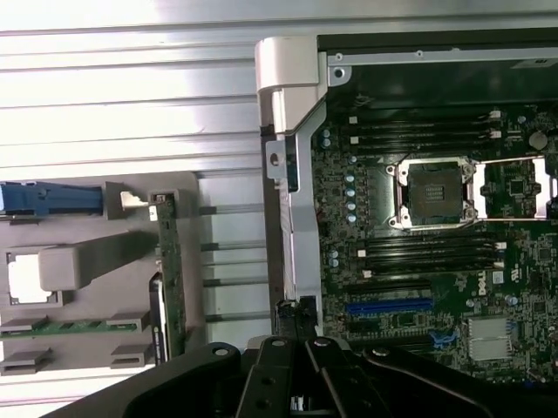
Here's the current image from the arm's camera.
Find the distance between the motherboard at x=436, y=261 and the camera.
[A] 66 cm [B] 119 cm [C] 20 cm [D] 36 cm
[D]
Estimate how far from the lens the point at x=466, y=196 is.
[A] 52 cm [B] 36 cm
[B]
Please tell me whether the point at x=163, y=307 or the point at x=427, y=349 is farther from the camera.
[A] the point at x=427, y=349 [B] the point at x=163, y=307
[A]
